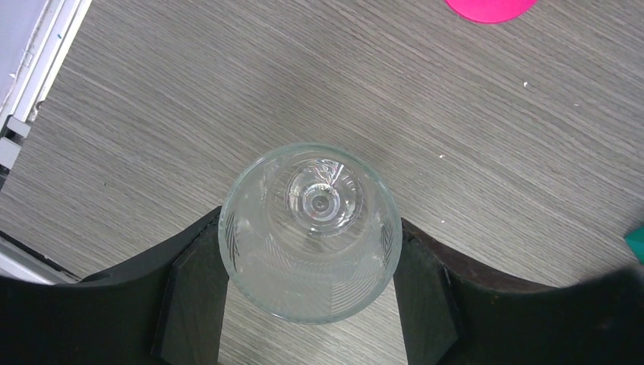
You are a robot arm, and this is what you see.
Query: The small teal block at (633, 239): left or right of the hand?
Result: Right, that's it.
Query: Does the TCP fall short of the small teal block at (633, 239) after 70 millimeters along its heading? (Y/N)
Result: N
